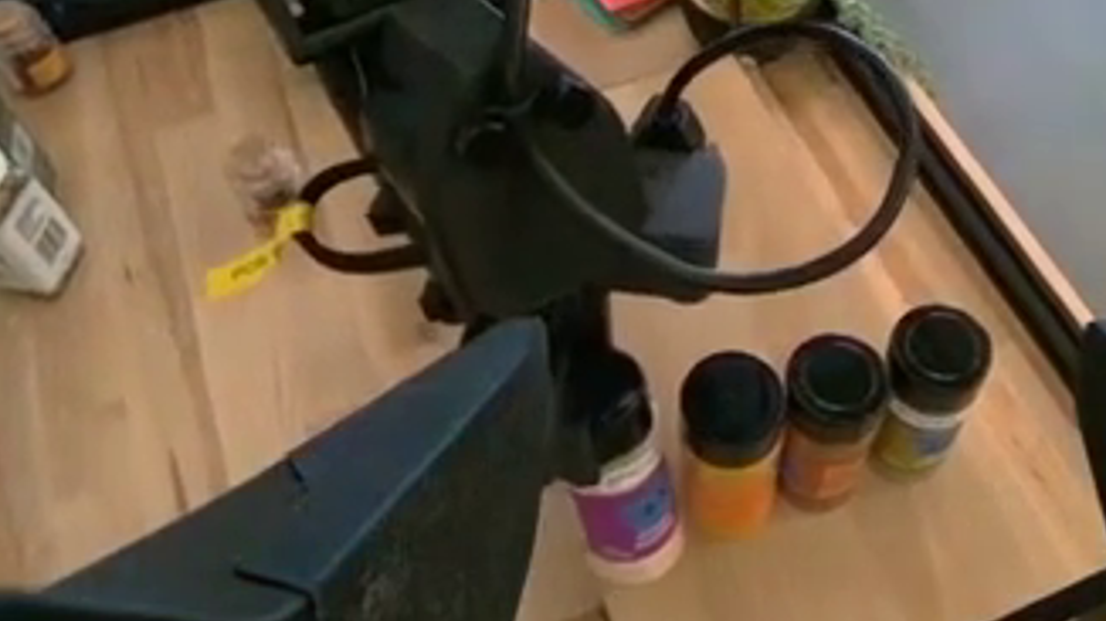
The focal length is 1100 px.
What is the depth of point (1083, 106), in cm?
184.4
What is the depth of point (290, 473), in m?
0.072
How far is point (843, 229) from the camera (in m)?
0.692
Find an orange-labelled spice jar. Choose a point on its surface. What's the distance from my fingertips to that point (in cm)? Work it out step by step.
Where the fingertips would meet: at (823, 365), depth ≈ 10.9 cm
Orange-labelled spice jar: at (731, 391), depth ≈ 45.8 cm
Forward = object depth - fingertip depth = 45.8 - 10.9 = 34.9 cm
Right of the fingertips ≈ -0.4 cm
Down from the fingertips ≈ 7.0 cm
Total distance = √(forward² + right² + down²) = √(34.9² + (-0.4)² + 7.0²) = 35.6 cm
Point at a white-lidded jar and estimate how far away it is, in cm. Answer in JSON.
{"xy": [11, 235], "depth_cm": 60.6}
